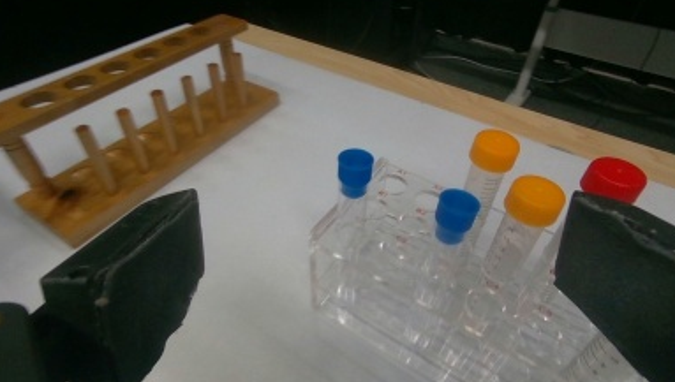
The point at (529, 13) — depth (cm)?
186.5 centimetres
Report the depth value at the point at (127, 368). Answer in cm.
6.2 centimetres
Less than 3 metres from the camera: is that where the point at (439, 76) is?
yes
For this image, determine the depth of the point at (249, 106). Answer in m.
0.386 metres
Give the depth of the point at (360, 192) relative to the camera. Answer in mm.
177 millimetres
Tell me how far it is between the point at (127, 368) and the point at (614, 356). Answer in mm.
166 millimetres
